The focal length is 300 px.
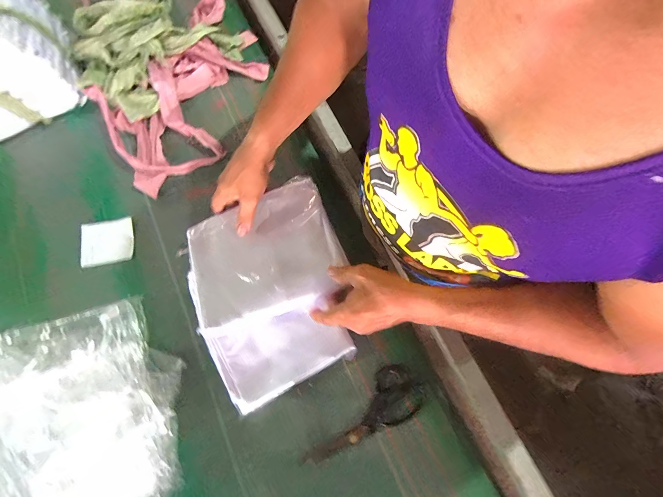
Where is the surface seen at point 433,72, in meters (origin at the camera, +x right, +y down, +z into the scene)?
(0.073, -0.126, 0.215)

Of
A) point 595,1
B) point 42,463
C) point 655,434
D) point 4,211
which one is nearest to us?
point 595,1

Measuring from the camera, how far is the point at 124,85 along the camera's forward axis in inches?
23.45

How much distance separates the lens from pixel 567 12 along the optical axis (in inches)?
5.86

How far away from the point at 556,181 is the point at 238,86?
0.63 meters

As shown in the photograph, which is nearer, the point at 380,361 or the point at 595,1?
the point at 595,1

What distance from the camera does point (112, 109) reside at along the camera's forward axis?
0.60m

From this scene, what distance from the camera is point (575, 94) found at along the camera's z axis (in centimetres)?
16.1

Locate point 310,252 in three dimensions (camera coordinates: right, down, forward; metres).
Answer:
(-0.033, 0.006, 0.464)

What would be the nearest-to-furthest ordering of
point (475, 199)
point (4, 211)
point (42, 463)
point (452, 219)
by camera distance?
point (475, 199), point (452, 219), point (42, 463), point (4, 211)

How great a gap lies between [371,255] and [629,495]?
1357 millimetres

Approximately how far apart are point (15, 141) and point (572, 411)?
6.605ft

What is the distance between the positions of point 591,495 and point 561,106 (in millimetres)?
1695

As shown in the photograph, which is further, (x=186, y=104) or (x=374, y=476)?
(x=186, y=104)

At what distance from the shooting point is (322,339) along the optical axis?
1.525ft

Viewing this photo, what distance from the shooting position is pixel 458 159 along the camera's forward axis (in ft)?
0.77

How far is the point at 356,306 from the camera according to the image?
384 millimetres

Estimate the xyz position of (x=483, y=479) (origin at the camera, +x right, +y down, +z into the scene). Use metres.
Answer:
(0.220, 0.335, 0.433)

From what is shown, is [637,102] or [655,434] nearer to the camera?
[637,102]

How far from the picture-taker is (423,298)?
36.5 centimetres

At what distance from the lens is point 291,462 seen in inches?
17.82

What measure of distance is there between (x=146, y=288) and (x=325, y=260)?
34.0cm

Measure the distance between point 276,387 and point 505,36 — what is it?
18.63 inches
